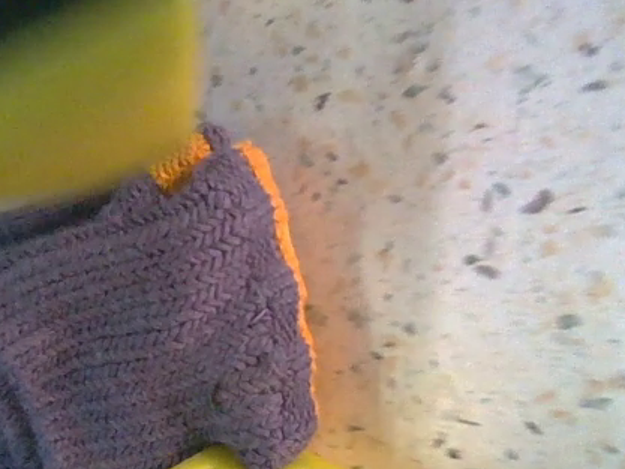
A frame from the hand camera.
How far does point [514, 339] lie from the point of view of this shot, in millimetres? about 87 millimetres
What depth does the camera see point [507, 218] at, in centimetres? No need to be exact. about 9 centimetres
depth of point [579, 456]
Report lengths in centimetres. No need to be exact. about 8 centimetres
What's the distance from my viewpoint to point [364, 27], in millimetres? about 94 millimetres
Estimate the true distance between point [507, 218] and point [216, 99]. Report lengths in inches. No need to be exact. about 2 inches
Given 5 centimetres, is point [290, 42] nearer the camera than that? no
